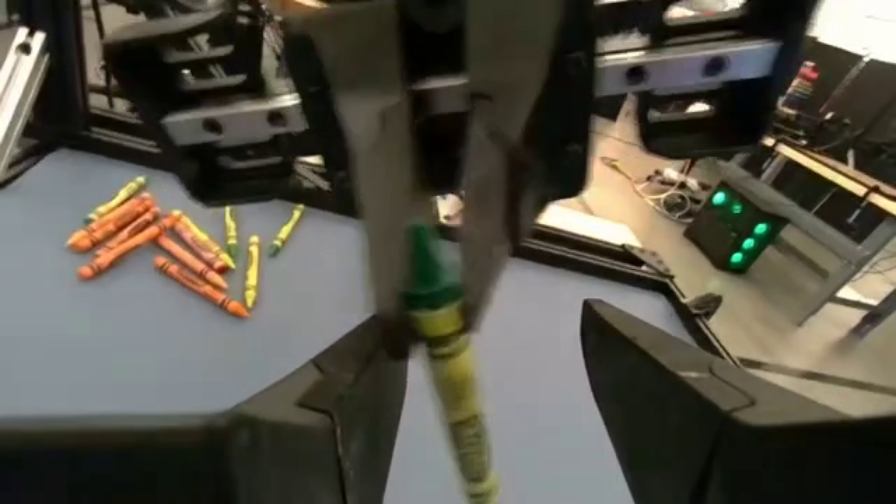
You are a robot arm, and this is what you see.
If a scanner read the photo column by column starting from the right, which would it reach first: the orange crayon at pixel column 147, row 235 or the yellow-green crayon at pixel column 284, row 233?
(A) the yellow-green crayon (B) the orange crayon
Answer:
(A)
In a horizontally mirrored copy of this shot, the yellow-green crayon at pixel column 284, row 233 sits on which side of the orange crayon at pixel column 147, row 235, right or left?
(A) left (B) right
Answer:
(A)
